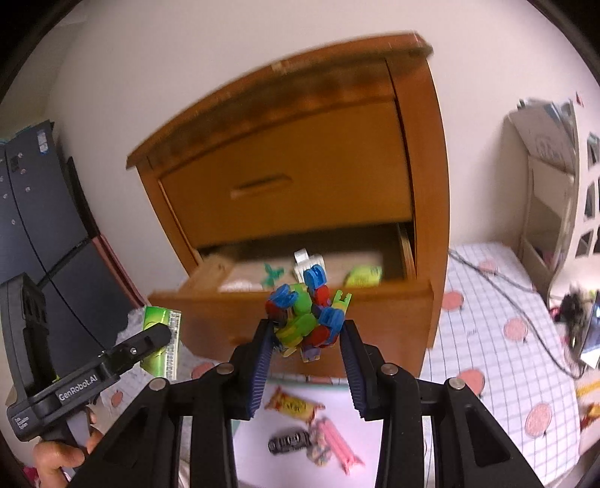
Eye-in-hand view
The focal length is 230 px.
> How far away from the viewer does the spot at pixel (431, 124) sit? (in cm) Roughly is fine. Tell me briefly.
The depth of the spot at pixel (431, 124) is 19cm.
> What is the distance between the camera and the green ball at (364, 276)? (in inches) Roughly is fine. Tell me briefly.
The green ball at (364, 276) is at a depth of 13in.
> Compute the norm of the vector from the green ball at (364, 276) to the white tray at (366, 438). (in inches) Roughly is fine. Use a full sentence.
From the green ball at (364, 276) to the white tray at (366, 438) it is 11in.
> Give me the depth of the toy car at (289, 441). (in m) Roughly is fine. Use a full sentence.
The toy car at (289, 441) has a depth from the camera of 0.29m.
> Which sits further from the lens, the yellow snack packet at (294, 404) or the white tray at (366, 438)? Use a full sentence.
Of the two, the white tray at (366, 438) and the yellow snack packet at (294, 404), the farther is the yellow snack packet.
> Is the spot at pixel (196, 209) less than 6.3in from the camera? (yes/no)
no
